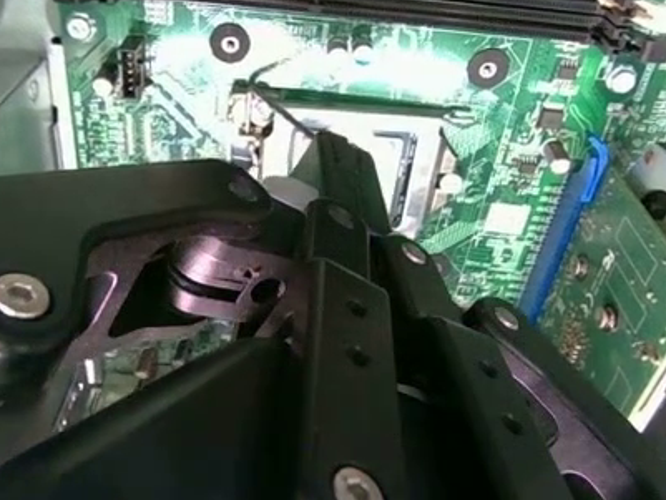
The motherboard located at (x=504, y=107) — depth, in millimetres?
198 mm
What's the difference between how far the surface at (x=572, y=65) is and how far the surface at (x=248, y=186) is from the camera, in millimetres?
76 mm
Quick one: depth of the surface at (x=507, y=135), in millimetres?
204 mm
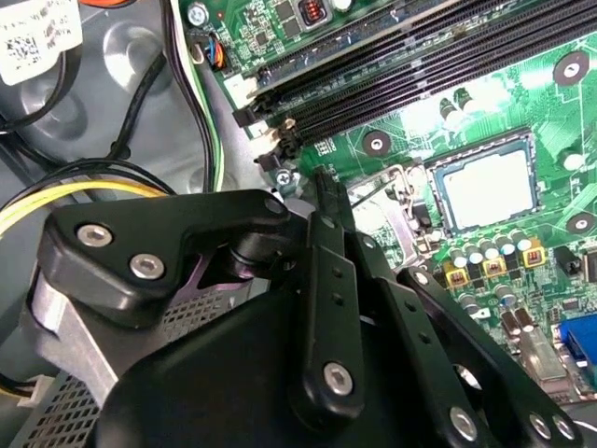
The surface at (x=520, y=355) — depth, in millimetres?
212 mm
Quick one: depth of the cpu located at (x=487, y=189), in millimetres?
157 mm
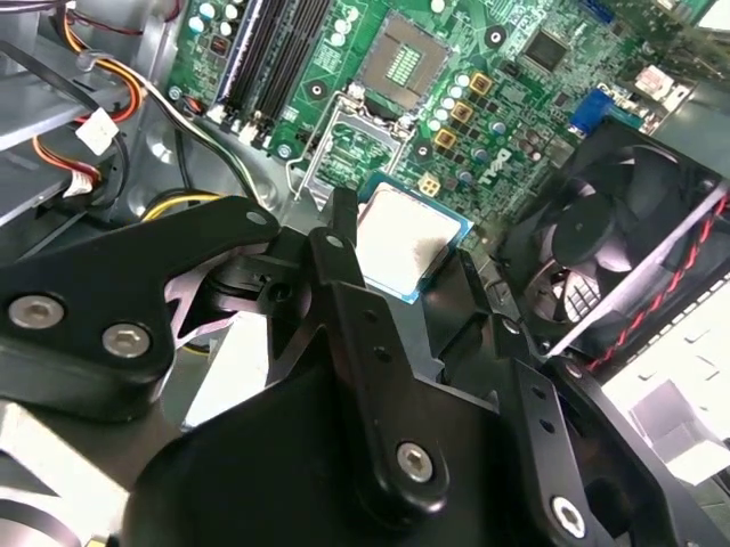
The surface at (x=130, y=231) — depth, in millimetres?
84 mm
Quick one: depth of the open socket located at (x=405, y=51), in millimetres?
256 mm
